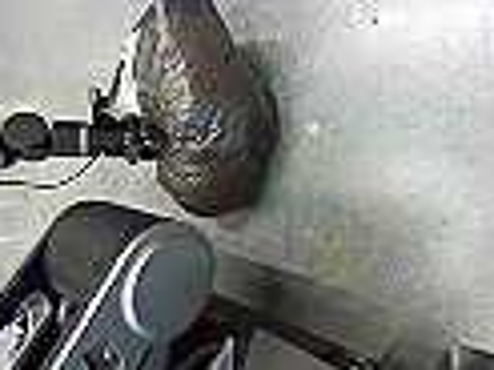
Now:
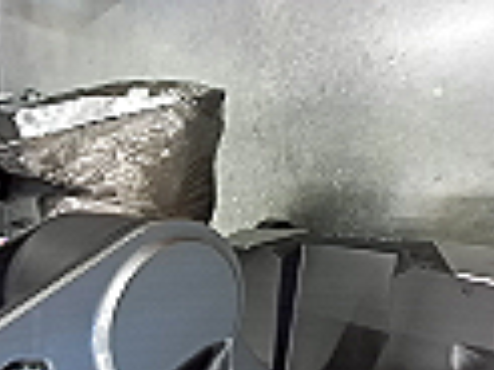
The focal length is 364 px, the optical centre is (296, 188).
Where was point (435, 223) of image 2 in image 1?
[298, 278]
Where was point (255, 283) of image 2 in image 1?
hidden
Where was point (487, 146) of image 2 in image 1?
[355, 204]
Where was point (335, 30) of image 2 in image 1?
hidden
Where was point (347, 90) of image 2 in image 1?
hidden
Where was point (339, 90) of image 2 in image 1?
hidden
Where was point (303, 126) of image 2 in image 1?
hidden
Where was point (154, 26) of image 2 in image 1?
out of view
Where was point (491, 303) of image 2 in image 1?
out of view
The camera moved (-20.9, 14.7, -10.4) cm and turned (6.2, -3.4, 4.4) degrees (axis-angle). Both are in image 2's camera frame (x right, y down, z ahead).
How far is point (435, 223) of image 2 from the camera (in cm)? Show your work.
Same point in image 1: (298, 278)
Lens distortion: small
With the camera's turn undone = (298, 278) rotated by (-6.2, 3.4, -4.4) degrees = (329, 320)
Disparity in x = 329 - 435 = -106 px
Pixels from centre = 329 - 296 = 33 px
Depth = (focal length * move right - pixels from centre * move ahead) / disparity = (364 * (-20.9) - 33 * (-10.4)) / (-106) = (-7607.6 - (-343.2)) / (-106) = -7264.4 / (-106) = 68.5 cm
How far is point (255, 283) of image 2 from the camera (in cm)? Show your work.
Same point in image 1: hidden, so can't triangulate
Depth ~ 62.2 cm
